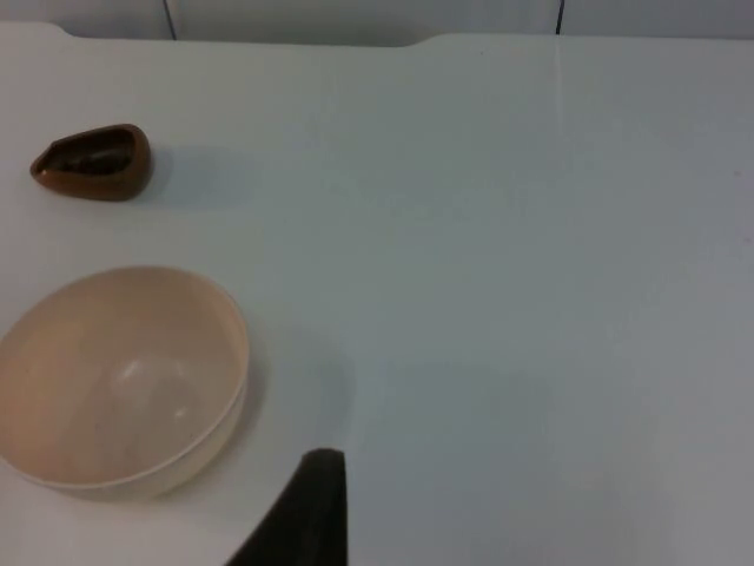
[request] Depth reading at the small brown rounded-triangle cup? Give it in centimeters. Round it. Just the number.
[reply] 60
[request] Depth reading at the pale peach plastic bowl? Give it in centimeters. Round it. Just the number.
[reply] 46
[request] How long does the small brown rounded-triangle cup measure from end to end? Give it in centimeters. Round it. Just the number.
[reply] 9
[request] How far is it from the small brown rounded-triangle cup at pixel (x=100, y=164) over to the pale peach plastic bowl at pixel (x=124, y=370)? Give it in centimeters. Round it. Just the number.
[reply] 22
